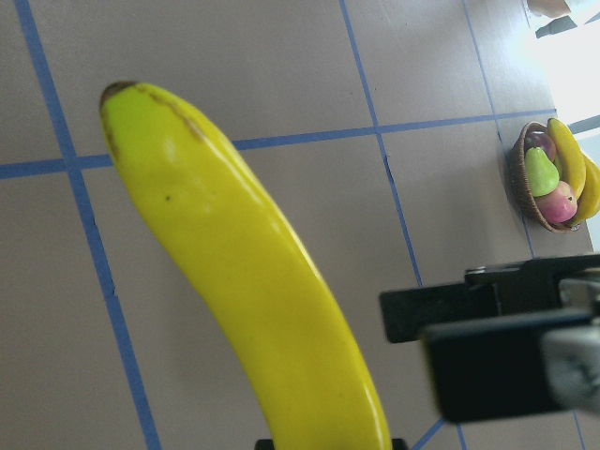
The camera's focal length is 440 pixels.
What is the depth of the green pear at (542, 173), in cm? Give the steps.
Physical span ≈ 8.8 cm
Edges: (536, 147), (547, 193)
Span in pixels = √((547 - 536)² + (193 - 147)²) = 47 px
Distance from the camera = focal length × physical span / span in pixels = 440 × 8.8 / 47 = 82.4 cm
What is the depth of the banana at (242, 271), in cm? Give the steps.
Physical span ≈ 3.3 cm
Edges: (201, 296), (298, 239)
Span in pixels = √((298 - 201)² + (296 - 239)²) = 113 px
Distance from the camera = focal length × physical span / span in pixels = 440 × 3.3 / 113 = 12.8 cm
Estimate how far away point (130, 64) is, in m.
0.373
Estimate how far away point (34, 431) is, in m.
0.285
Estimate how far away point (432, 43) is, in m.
0.739
